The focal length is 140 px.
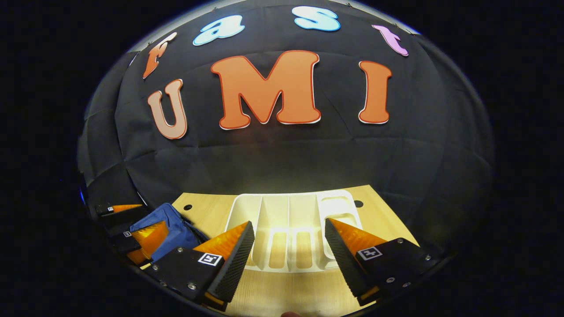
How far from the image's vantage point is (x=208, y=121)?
0.46 metres

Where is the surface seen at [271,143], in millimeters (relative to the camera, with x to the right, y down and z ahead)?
(-42, -81, 512)

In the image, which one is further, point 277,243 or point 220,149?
point 220,149

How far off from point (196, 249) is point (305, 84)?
1.610ft

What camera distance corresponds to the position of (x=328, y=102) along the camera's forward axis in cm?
41.7

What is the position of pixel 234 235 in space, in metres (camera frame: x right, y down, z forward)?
(-0.045, 0.076, 0.110)

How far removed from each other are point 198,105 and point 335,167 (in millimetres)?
628

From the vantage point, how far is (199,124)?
0.47 m

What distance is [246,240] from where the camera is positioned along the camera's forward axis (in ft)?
0.37

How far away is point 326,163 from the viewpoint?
0.57 m

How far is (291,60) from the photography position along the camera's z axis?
0.33 meters

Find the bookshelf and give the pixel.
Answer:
(288, 229)

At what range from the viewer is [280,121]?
458 millimetres

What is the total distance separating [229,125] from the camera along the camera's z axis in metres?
0.47

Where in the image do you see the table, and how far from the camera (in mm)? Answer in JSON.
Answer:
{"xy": [211, 209], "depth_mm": 580}

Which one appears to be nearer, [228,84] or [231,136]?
[228,84]

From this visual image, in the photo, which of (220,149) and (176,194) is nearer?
(220,149)

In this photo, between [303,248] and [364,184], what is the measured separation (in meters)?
0.48

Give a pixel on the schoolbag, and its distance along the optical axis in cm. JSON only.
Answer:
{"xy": [172, 231], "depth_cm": 32.0}

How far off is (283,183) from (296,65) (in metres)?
0.54
